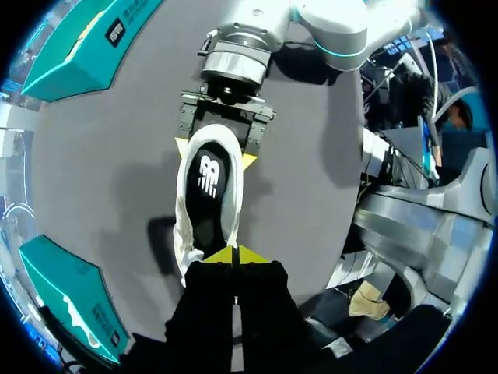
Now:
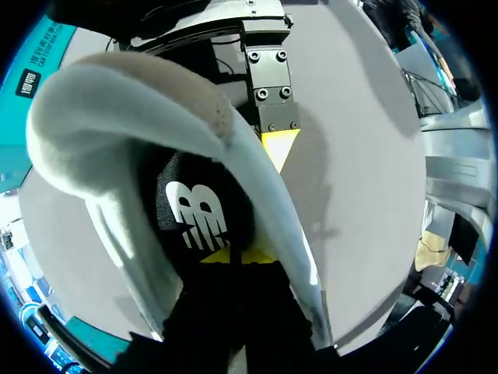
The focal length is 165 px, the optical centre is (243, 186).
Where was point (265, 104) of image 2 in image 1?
[249, 144]
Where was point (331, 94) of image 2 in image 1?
[289, 146]
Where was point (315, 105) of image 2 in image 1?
[277, 149]
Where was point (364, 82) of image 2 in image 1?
[317, 145]
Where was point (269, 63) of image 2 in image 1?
[257, 131]
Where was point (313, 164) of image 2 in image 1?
[263, 175]
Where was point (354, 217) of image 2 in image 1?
[278, 213]
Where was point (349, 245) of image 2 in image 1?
[272, 229]
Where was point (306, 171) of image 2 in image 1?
[258, 177]
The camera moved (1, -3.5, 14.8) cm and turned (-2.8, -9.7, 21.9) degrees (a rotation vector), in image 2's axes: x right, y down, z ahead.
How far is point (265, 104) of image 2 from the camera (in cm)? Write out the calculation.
Same point in image 1: (249, 144)
Lens distortion: too large to triangulate
Depth ≈ 7.3 cm
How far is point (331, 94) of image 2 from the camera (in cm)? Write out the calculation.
Same point in image 1: (289, 146)
Lens distortion: too large to triangulate
Depth ≈ 12.7 cm
